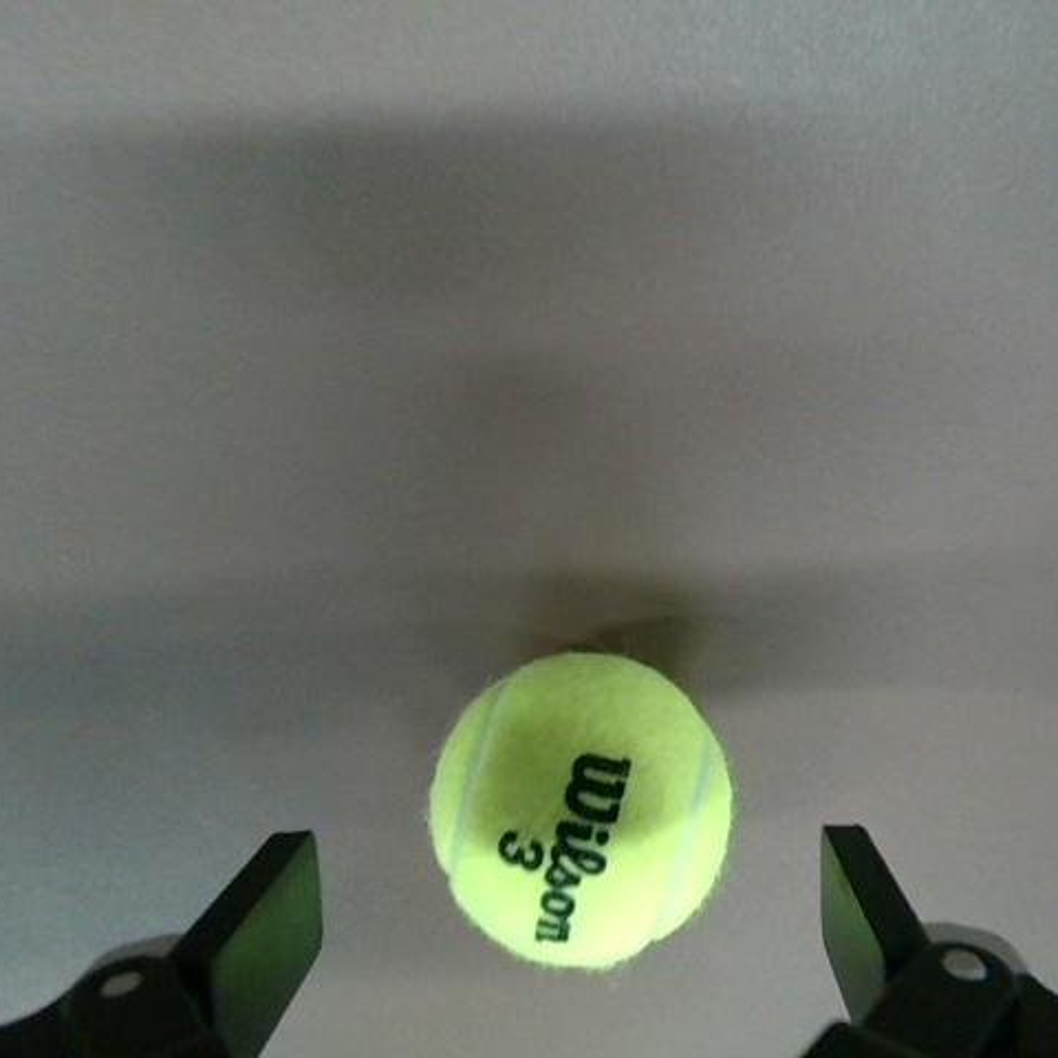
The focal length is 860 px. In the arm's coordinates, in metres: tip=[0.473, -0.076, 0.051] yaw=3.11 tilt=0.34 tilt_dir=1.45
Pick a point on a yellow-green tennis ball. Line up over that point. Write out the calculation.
Yellow-green tennis ball: pixel (580, 792)
Going straight down, the gripper lands at: (571, 837)
Gap right in the picture ≈ 0.002 m
Gap up in the picture ≈ 0.006 m
Picture right, in the arm's axes = (cos(yaw), sin(yaw)) = (cos(3.11), sin(3.11)) = (-1.000, 0.032)
Picture up, in the arm's axes = (-sin(yaw), cos(yaw)) = (-0.032, -1.000)
Move = gap right × picture right + gap up × picture up = 0.002 × (-1.000, 0.032) + 0.006 × (-0.032, -1.000) = (-0.002, -0.006) m
Target = tip + move = (0.473, -0.076) + (-0.002, -0.006) = (0.471, -0.082) m
Distance to move = √((-0.002)² + (-0.006)²) = 0.006 m
Lined up already (within 0.02 m)? 0.006 < 0.02, so yes
